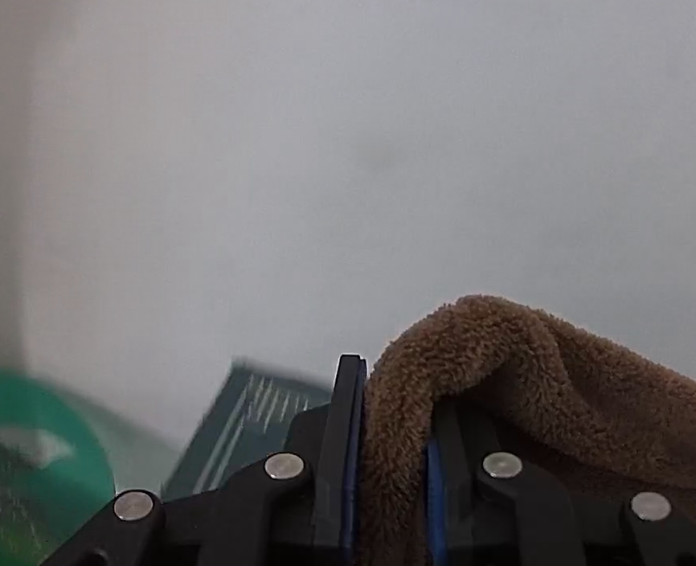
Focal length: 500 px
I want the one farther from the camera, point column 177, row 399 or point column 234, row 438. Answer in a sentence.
Given point column 177, row 399 and point column 234, row 438, the farther one from the lens is point column 177, row 399.
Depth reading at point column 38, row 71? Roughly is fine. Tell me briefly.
The depth of point column 38, row 71 is 51 cm.
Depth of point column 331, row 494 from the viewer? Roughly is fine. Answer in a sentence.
Measured from the camera, point column 331, row 494 is 8 cm away.
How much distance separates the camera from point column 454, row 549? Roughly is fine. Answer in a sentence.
Looking through the camera, point column 454, row 549 is about 7 cm away.
